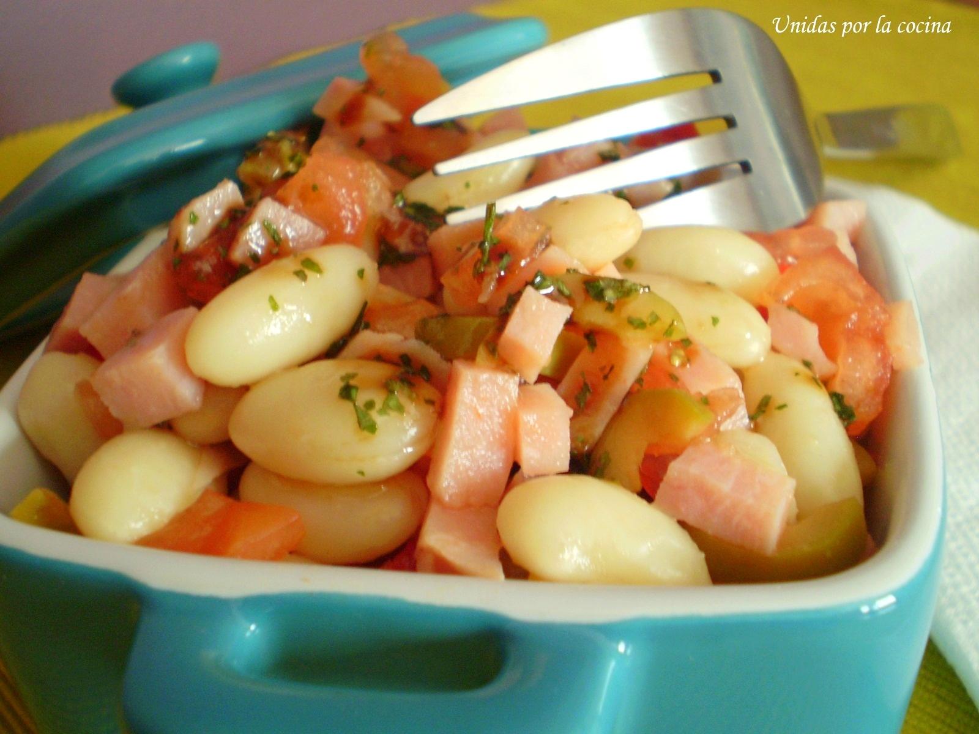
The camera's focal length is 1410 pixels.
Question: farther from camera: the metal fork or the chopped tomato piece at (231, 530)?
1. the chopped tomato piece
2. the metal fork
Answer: 2. the metal fork

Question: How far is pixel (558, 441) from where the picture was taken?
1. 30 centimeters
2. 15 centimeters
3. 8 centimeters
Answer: 2. 15 centimeters

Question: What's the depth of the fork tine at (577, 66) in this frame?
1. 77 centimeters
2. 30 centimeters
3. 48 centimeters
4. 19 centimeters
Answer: 4. 19 centimeters

